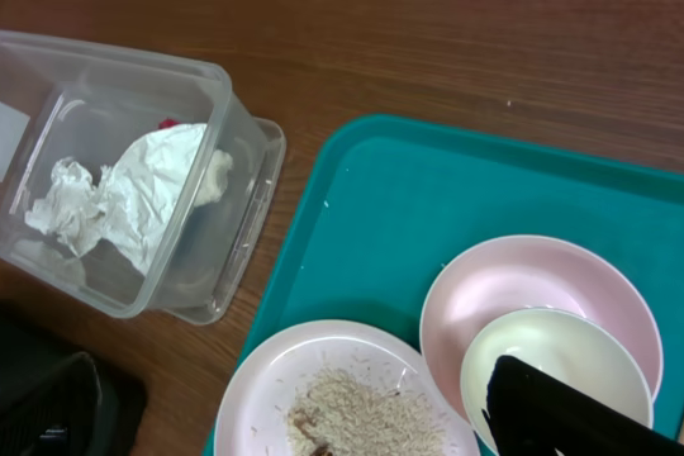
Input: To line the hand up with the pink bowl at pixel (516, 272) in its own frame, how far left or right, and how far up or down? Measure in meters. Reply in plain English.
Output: The sideways and vertical offset from the gripper's axis to the pink bowl at pixel (516, 272) is 0.141 m right and 0.064 m down.
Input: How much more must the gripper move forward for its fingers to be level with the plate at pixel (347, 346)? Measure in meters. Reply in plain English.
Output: The axial distance from the jaws to the plate at pixel (347, 346) is 0.168 m.
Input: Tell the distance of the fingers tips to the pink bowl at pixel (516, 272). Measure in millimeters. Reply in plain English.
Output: The distance separating the pink bowl at pixel (516, 272) from the fingertips is 218 mm.
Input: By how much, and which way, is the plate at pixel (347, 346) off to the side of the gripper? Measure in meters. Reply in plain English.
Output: To line the gripper up with the plate at pixel (347, 346), it needs to move 0.040 m right.
